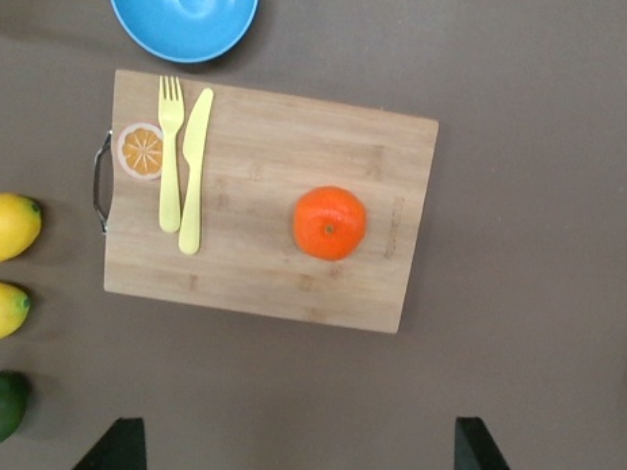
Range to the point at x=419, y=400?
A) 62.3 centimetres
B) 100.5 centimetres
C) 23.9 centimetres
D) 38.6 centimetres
A) 62.3 centimetres
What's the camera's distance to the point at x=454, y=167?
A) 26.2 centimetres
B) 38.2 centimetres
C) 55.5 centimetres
C) 55.5 centimetres
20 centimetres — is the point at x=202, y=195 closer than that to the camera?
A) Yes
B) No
B) No
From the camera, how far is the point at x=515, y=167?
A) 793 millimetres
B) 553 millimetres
B) 553 millimetres
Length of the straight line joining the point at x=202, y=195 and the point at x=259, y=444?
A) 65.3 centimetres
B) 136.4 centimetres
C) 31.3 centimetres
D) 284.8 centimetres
C) 31.3 centimetres
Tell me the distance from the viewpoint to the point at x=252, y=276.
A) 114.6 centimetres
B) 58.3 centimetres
B) 58.3 centimetres
